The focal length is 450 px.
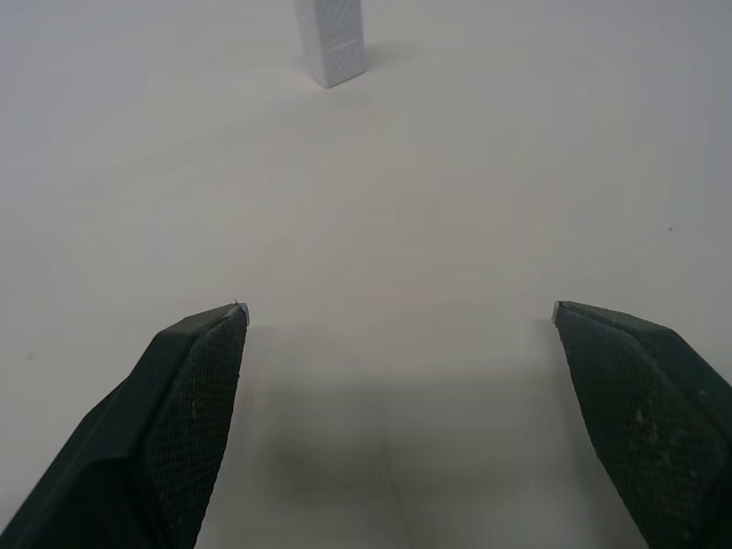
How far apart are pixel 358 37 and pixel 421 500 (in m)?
0.173

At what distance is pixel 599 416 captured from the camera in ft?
0.270

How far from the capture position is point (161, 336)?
75 mm

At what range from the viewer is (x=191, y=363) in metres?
0.070

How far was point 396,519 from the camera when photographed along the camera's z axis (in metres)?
0.092

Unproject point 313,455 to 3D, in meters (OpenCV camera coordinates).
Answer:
(-0.012, 0.040, 0.100)

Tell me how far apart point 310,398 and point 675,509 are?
7.3 cm

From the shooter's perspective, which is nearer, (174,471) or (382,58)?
(174,471)

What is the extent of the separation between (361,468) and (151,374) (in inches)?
2.07

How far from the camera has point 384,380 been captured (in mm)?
111

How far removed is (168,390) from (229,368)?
25 millimetres

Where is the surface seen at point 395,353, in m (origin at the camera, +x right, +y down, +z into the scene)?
(0.007, 0.020, 0.114)

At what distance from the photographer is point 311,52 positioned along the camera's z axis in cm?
18.9

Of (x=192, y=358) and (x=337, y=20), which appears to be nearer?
(x=192, y=358)

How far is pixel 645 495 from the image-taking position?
69mm

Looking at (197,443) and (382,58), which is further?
(382,58)

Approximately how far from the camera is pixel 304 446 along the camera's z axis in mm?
101

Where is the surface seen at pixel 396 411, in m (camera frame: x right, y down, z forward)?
(0.007, 0.032, 0.106)

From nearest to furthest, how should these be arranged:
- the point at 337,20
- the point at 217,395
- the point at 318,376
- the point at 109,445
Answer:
the point at 109,445 < the point at 217,395 < the point at 318,376 < the point at 337,20

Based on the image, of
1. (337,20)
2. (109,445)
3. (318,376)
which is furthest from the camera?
(337,20)

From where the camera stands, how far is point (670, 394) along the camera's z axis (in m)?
0.063
